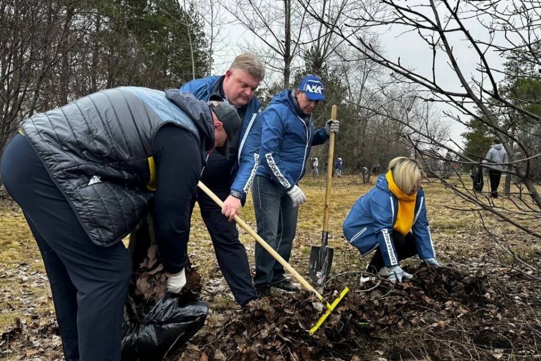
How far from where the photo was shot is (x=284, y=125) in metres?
4.06

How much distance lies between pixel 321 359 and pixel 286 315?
1.18ft

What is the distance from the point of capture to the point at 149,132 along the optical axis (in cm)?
204

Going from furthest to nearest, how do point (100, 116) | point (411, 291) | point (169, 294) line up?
point (411, 291) > point (169, 294) > point (100, 116)

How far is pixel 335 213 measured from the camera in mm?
10829

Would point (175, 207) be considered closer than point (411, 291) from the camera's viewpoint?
Yes

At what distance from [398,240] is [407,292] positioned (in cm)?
83

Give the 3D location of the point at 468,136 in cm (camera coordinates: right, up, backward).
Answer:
(141, 31, -320)

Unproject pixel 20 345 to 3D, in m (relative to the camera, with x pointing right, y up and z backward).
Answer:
(-1.77, -1.17, -3.09)

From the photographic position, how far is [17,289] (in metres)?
4.30

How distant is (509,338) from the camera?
2963 millimetres

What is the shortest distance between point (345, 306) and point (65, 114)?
6.87 feet

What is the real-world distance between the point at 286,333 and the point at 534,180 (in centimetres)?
177

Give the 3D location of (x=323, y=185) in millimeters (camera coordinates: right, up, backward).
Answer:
(2545, -257, -21386)

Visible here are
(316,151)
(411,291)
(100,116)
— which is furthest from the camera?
(316,151)

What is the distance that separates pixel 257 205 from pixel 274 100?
1004 mm

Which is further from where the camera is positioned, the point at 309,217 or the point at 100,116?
the point at 309,217

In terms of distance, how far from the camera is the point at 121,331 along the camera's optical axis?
7.39ft

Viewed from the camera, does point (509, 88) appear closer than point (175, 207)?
No

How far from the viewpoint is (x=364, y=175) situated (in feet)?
79.4

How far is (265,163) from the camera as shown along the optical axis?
3901 mm

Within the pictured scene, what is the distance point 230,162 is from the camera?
3.56 metres

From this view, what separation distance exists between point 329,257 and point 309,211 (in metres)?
6.69
